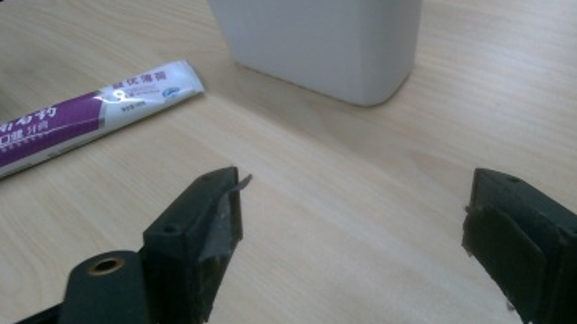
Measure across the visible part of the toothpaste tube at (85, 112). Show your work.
Actual span ≈ 3.0 cm
Opposite edges: (79, 97), (95, 136)
Apparent span = sqrt((95 - 79)^2 + (136 - 97)^2) = 42 px
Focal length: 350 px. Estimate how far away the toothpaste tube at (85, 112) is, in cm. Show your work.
Depth = focal length * actual span / apparent span = 350 * 3.0 / 42 = 25.0 cm
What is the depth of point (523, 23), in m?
0.273
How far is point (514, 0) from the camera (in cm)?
29.3
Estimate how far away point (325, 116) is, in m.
0.236
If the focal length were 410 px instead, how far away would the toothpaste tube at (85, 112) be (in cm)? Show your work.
Depth = focal length * actual span / apparent span = 410 * 3.0 / 42 = 29.3 cm
